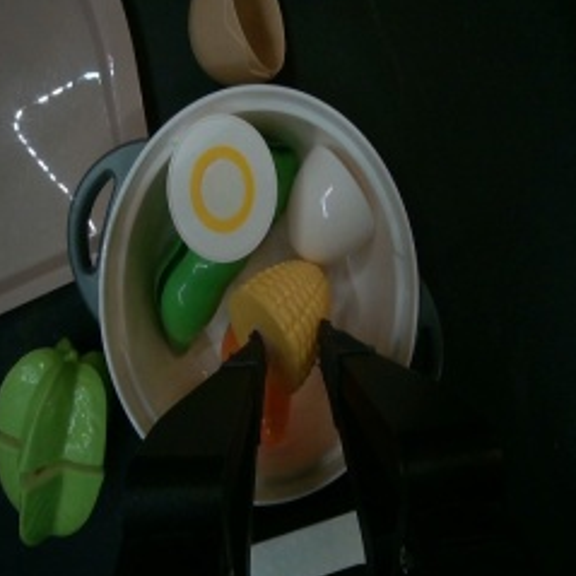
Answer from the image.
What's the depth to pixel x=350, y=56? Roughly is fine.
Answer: ~18 centimeters
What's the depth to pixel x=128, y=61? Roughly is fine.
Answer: ~17 centimeters
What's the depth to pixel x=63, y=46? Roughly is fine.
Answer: ~17 centimeters
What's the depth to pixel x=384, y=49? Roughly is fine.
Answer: ~18 centimeters
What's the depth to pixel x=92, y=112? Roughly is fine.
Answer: ~17 centimeters
